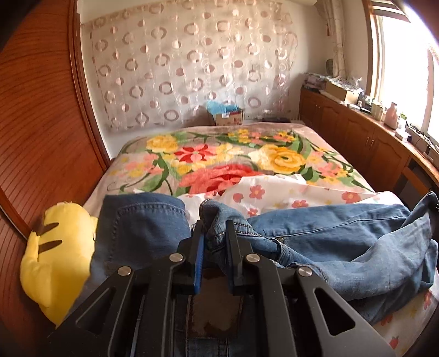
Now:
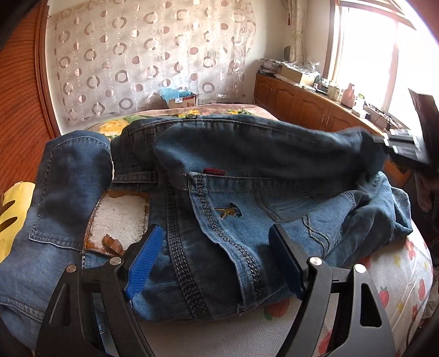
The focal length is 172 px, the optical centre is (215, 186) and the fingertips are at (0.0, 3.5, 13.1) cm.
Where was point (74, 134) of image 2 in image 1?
[145, 198]
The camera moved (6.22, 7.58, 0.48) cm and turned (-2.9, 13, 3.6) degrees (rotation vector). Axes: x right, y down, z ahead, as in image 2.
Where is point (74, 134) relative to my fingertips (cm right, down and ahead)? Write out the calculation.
Match in image 1: (145, 198)
Lens distortion: too large to triangulate
Estimated depth ≈ 15.7 cm
Right of the camera ≈ -18.2 cm
Down from the camera ≈ -6.6 cm
Offset = (right, down, depth) - fingertips = (-18.2, -6.6, 15.7) - (0.0, 3.5, 13.1) = (-18.2, -10.1, 2.6) cm
If I closed now, would that point be between the fingertips? no
